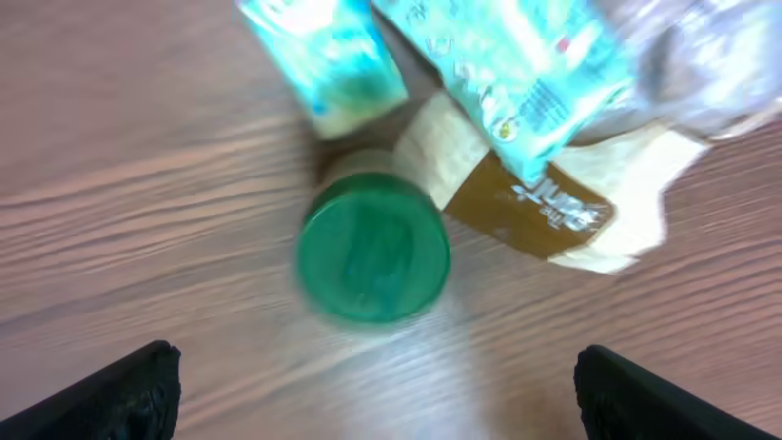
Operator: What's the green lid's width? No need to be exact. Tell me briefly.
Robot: The real width of the green lid is roughly 65mm.
